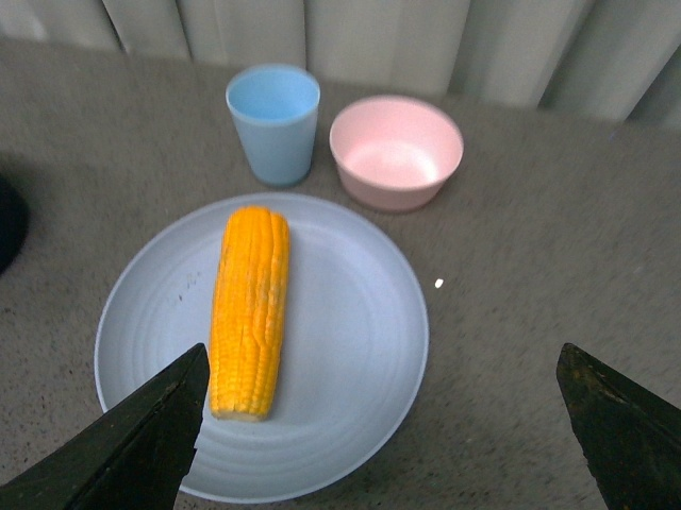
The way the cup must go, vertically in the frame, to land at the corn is down.
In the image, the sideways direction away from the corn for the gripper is right.
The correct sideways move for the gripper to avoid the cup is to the right.
